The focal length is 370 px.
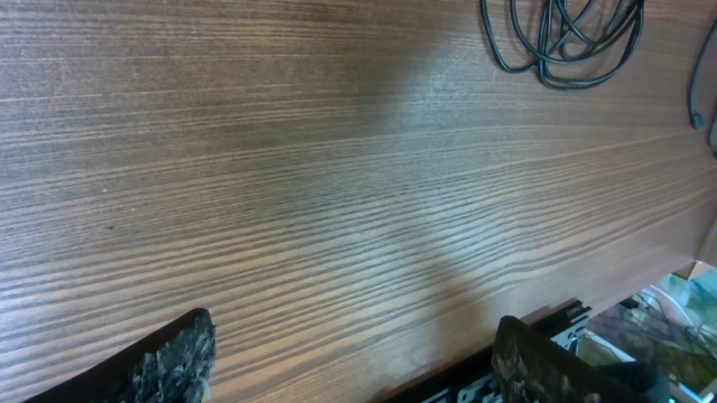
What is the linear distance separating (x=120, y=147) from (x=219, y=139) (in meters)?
0.044

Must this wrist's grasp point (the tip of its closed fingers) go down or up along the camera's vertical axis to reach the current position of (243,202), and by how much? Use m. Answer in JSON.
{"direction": "up", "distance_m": 0.034}

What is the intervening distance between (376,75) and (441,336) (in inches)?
10.38

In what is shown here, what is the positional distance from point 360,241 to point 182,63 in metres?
0.156

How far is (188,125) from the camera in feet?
0.587

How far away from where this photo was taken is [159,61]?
0.534 feet

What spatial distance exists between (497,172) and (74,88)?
0.284 metres

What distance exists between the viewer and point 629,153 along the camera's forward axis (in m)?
0.402

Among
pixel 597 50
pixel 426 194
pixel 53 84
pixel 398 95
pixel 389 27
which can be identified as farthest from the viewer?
pixel 597 50

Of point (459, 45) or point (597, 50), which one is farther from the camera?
point (597, 50)

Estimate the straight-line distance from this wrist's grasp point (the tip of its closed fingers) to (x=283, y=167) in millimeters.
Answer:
135

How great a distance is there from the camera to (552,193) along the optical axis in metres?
0.358

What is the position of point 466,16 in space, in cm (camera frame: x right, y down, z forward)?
(6.9, -12.0, 23.2)

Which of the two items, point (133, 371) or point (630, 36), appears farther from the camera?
point (630, 36)

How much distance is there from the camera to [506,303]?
39.8cm

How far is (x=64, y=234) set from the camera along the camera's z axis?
0.171 metres

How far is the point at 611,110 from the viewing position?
0.351 m

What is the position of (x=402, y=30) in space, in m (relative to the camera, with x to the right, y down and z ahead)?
(0.025, -0.102, 0.214)

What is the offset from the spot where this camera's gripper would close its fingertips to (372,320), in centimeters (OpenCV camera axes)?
(1.2, 6.4, 20.6)

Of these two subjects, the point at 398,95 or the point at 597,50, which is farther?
the point at 597,50

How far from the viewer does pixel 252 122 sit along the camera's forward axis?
0.634 ft

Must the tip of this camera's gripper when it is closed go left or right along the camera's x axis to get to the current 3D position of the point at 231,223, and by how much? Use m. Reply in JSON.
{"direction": "left", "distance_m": 0.073}

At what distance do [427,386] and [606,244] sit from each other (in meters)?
0.299

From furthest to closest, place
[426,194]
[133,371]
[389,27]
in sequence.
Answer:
1. [426,194]
2. [389,27]
3. [133,371]

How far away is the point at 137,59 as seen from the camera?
6.24 inches

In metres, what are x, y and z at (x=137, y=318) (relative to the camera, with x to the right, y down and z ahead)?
(-0.126, 0.066, 0.204)

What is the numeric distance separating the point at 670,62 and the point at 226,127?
17.42 inches
